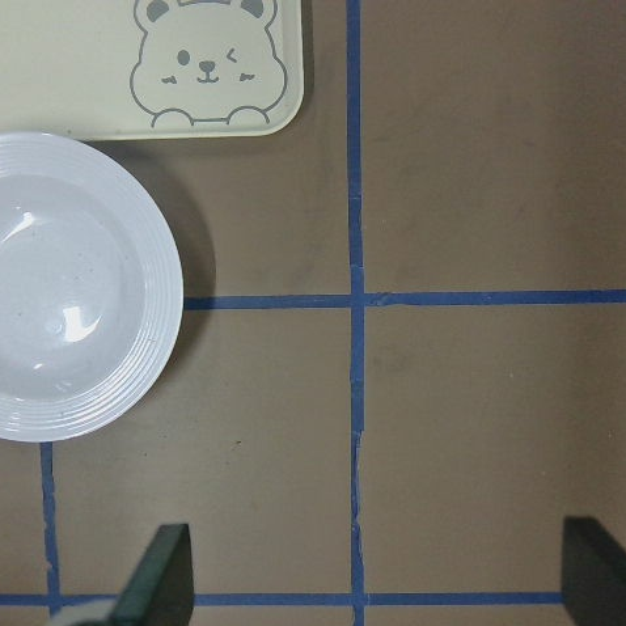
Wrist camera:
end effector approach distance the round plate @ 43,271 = 31.1 centimeters.
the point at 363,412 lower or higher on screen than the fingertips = Higher.
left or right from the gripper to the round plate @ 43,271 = Left.
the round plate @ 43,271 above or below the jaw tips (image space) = Above.
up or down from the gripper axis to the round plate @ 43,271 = Up.
